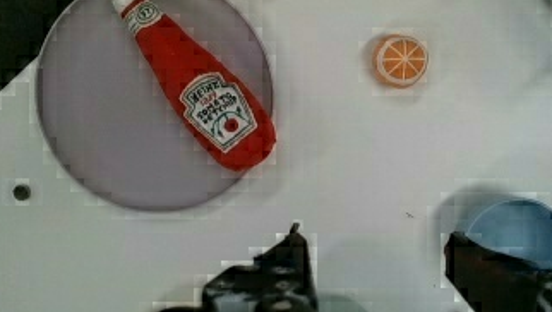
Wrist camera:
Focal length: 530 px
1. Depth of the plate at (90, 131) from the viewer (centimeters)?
55.5cm
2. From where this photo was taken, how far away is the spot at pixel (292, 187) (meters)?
0.572m
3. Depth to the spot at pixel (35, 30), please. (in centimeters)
123.7cm
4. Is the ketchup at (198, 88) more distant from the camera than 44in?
no
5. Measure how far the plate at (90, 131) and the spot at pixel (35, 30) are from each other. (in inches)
32.2in
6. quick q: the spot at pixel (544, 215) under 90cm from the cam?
yes
